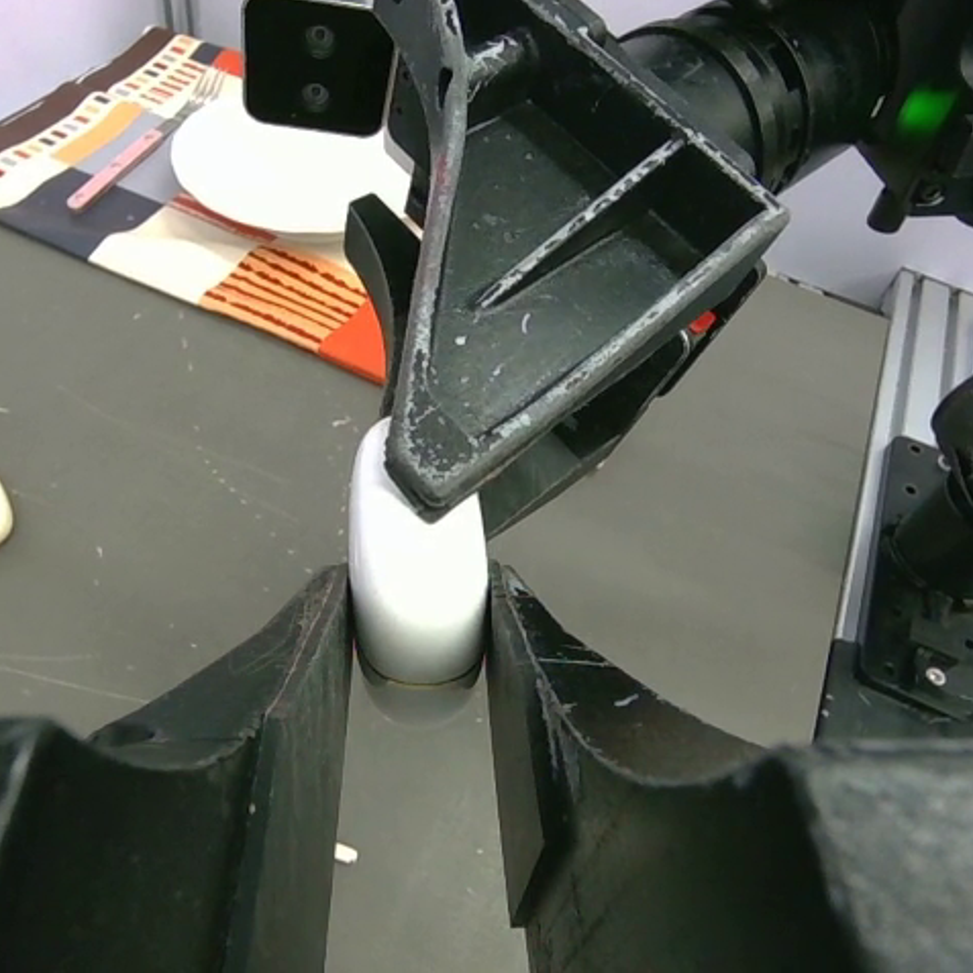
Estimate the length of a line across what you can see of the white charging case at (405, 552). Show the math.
Physical span ~ 2.2 cm
Opposite edges: (349, 552), (486, 552)
Apparent span = 486 - 349 = 137 px
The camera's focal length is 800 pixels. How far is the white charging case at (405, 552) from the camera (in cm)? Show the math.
Depth = focal length * physical span / apparent span = 800 * 2.2 / 137 = 12.8 cm
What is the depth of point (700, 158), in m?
0.140
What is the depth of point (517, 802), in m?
0.089
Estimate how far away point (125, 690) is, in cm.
38.1
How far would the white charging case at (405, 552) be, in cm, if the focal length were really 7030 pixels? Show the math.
Depth = focal length * physical span / apparent span = 7030 * 2.2 / 137 = 112.9 cm
